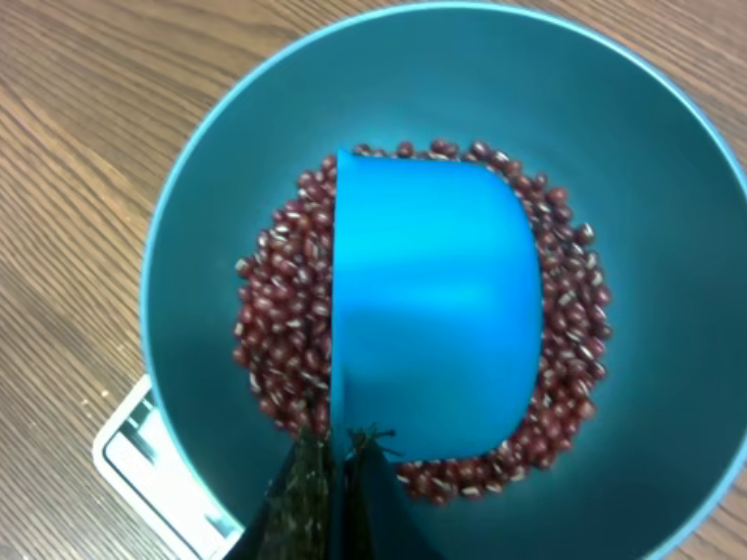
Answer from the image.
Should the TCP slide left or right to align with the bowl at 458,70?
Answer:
right
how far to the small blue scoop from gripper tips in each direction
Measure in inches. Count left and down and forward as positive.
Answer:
-0.7, -0.8, 0.8
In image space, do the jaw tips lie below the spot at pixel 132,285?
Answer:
yes
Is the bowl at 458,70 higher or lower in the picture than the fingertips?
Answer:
higher
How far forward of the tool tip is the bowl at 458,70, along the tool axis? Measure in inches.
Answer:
4.4
